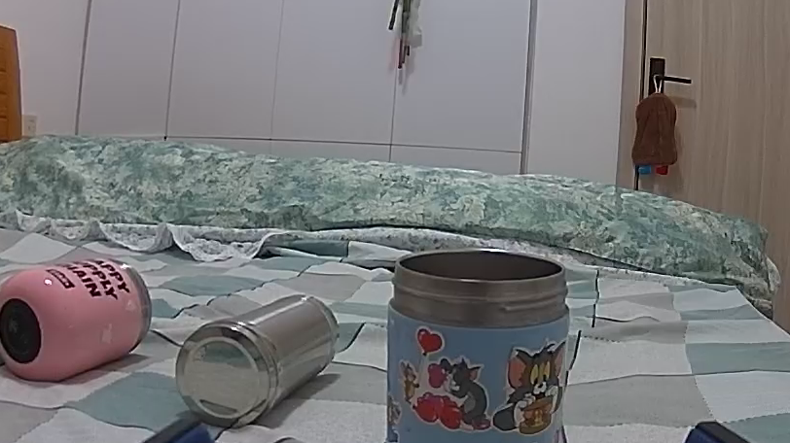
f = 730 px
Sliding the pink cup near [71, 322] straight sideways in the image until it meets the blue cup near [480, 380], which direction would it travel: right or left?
Right.
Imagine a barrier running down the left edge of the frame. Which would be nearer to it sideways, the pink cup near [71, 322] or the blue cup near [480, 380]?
The pink cup.
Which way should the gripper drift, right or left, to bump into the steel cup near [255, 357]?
Left.
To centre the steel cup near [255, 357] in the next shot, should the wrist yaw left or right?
Left.
